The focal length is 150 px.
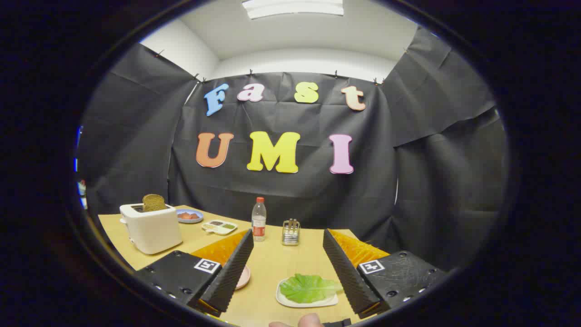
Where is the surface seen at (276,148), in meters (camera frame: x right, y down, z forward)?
(-0.130, -0.142, 1.006)

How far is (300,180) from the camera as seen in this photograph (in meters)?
0.963

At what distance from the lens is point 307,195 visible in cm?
94.5

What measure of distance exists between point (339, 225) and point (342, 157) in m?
0.549

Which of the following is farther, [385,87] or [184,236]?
[385,87]

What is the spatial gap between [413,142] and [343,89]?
29.50 inches

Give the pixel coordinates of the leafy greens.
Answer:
(311,287)

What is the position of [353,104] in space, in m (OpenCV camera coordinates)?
(0.470, -0.561, 1.000)

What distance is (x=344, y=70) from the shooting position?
1048 millimetres

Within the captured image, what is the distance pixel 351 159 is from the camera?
37.58 inches

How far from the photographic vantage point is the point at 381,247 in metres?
0.797

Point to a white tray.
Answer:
(285, 300)

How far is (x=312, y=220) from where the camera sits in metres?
0.925

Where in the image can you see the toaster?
(152, 229)

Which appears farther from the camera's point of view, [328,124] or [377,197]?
[328,124]

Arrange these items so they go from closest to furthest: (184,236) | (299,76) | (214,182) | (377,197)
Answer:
(184,236), (377,197), (214,182), (299,76)

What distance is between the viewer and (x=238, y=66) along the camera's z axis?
3.624ft

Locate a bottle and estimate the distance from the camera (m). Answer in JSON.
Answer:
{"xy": [258, 220], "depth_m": 0.557}

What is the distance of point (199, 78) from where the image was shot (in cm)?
102.4

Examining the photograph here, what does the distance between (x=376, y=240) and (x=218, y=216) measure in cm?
114.1

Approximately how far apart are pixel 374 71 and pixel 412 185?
4.263 ft
